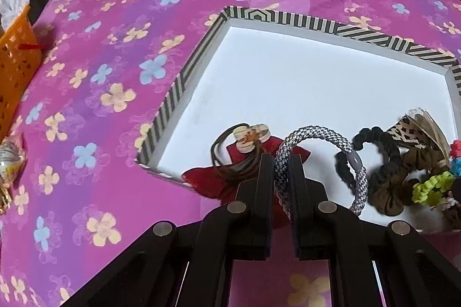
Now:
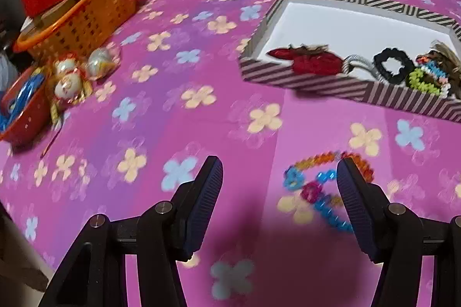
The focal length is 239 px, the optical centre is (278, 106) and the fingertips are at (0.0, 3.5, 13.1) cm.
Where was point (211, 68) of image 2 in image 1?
[110, 181]
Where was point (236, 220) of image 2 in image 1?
out of view
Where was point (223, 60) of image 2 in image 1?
[121, 167]
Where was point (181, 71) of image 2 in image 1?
[81, 183]
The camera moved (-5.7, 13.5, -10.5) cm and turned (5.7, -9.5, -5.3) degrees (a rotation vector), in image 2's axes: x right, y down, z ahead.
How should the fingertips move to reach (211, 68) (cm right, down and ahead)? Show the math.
In image 1: (110, 181)
Lens distortion: too large to triangulate
Depth: about 31.4 cm
Right of the camera: about -9.1 cm
Down from the camera: about -5.1 cm
Offset = (right, down, depth) - fingertips = (-9.1, -5.1, 31.4) - (0.0, 3.5, 13.1) = (-9.1, -8.6, 18.3) cm
Would the fingertips close on that exact spot? no
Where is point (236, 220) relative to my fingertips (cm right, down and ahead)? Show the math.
In image 1: out of view, so can't triangulate
Depth: about 18.5 cm
Right of the camera: about -3.6 cm
Down from the camera: about 9.8 cm
Offset = (right, down, depth) - fingertips = (-3.6, 9.8, 18.5) - (0.0, 3.5, 13.1) = (-3.6, 6.3, 5.4) cm
Would the fingertips close on that exact spot? no
